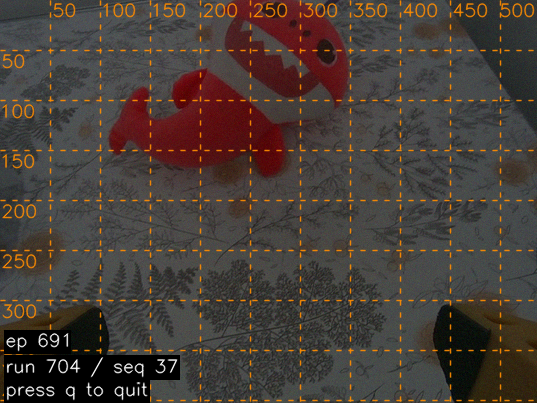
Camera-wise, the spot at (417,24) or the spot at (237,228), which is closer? the spot at (237,228)
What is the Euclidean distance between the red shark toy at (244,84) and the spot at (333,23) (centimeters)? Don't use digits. twenty-two centimetres
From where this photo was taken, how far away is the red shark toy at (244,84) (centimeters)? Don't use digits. twenty-six centimetres
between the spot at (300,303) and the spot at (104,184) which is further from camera the spot at (104,184)
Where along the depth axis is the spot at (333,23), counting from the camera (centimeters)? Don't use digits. forty centimetres
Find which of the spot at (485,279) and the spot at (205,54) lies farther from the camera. the spot at (205,54)
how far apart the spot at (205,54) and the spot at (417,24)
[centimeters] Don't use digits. twenty-six centimetres
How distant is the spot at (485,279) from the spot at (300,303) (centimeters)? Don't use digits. fifteen centimetres
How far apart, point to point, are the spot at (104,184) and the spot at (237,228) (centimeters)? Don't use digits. fourteen centimetres
